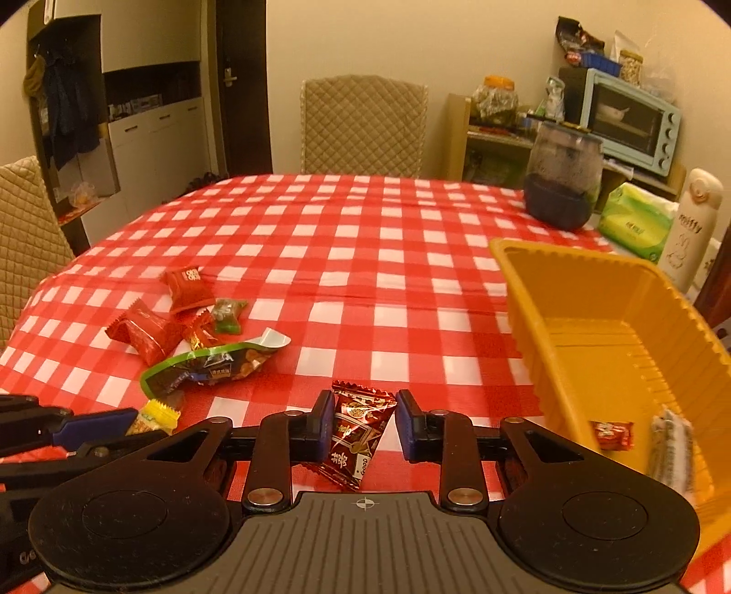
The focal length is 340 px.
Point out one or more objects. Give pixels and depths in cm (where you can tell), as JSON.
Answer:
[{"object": "pale wrapped snack", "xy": [671, 450]}, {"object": "small red candy", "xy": [612, 434], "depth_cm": 17.5}, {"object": "dark red candy", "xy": [354, 434], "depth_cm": 12.4}]

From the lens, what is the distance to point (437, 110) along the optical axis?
1140mm

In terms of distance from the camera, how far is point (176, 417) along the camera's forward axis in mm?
158

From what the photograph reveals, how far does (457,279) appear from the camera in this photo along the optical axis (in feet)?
1.116

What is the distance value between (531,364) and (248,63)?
3259 millimetres

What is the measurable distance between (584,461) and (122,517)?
0.096 m

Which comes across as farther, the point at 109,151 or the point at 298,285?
the point at 109,151

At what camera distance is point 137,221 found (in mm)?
472

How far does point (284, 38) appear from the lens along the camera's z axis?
3.296 feet

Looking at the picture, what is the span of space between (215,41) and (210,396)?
11.072ft

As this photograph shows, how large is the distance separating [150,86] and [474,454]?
303.3 centimetres

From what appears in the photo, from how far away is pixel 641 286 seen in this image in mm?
272

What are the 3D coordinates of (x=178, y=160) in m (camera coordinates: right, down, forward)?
(-1.523, -1.268, 2.281)

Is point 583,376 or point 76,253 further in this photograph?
point 76,253

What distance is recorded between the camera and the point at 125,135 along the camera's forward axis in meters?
1.614

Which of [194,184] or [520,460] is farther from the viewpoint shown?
[194,184]

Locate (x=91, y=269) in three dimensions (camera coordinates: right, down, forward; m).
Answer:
(-0.375, -0.064, 0.354)

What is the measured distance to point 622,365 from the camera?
247mm
